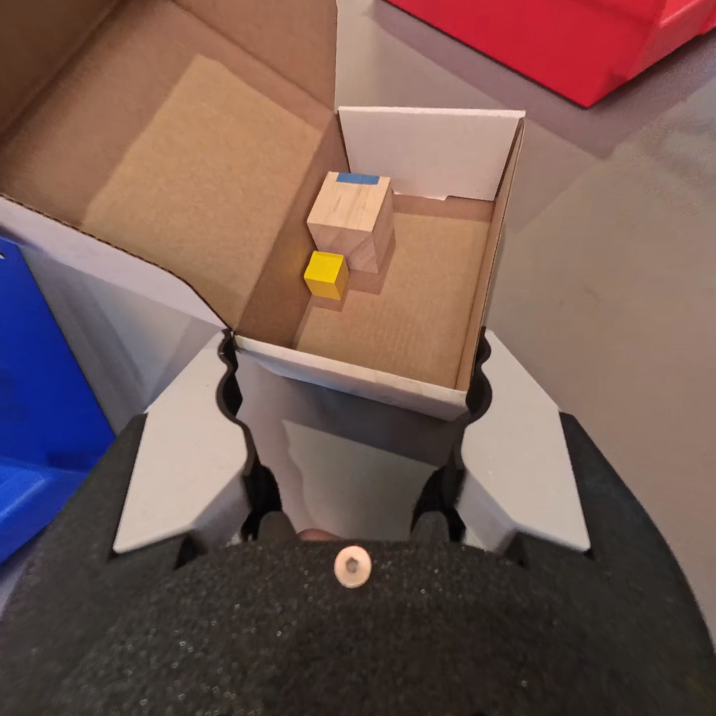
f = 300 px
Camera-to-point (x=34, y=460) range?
0.123 meters
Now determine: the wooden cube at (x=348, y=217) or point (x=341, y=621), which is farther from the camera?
the wooden cube at (x=348, y=217)
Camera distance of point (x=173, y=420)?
0.082 meters
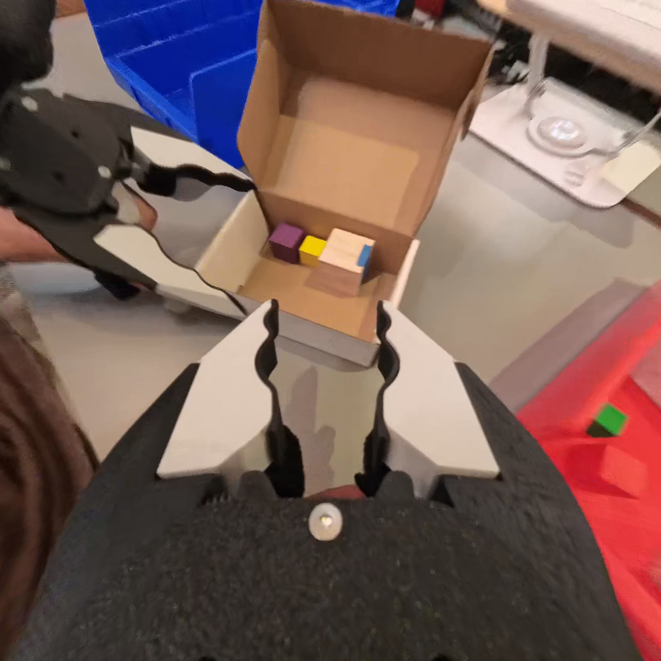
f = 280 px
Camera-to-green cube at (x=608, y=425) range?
0.204 meters
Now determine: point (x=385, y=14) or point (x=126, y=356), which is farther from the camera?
point (x=385, y=14)
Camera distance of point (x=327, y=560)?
0.045 meters
